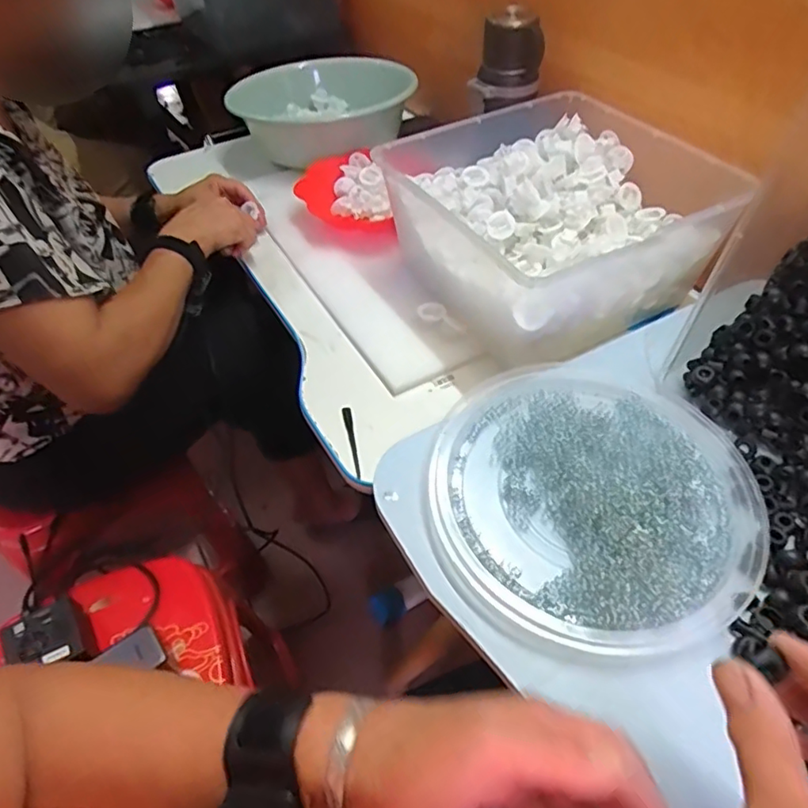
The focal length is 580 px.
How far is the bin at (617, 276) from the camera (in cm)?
65.9
